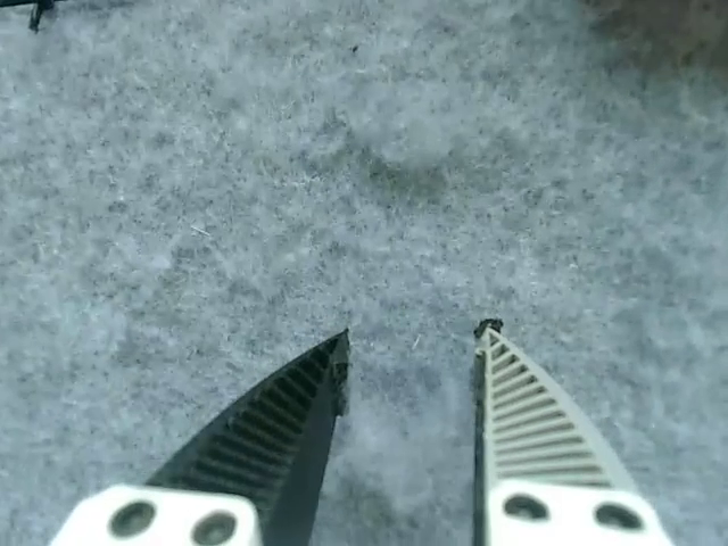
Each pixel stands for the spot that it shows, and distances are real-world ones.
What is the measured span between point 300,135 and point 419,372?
0.230ft

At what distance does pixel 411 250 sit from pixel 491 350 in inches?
1.27

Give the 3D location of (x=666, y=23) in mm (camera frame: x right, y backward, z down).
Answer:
(74, -126, -61)

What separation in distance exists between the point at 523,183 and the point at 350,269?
49 millimetres

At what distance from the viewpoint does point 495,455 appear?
0.291 ft

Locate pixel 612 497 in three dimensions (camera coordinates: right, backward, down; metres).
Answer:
(0.036, -0.075, 0.033)

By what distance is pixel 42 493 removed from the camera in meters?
0.147

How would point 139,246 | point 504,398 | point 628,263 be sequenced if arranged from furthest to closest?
1. point 139,246
2. point 628,263
3. point 504,398

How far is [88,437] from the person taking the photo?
14.5cm

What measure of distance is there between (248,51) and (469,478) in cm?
12.7

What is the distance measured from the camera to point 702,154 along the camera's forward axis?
0.123m

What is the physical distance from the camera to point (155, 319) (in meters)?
0.144

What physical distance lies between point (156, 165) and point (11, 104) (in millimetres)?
53

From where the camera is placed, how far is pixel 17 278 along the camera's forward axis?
152 mm

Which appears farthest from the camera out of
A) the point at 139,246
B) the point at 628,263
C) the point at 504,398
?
the point at 139,246

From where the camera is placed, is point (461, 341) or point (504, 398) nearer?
point (504, 398)

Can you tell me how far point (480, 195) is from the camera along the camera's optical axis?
0.428 feet

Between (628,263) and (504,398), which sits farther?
(628,263)

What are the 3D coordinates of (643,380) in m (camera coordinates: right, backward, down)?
(0.067, -0.123, 0.026)

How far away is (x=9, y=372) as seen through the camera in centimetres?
15.1

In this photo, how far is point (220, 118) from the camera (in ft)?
0.468

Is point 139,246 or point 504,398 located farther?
point 139,246
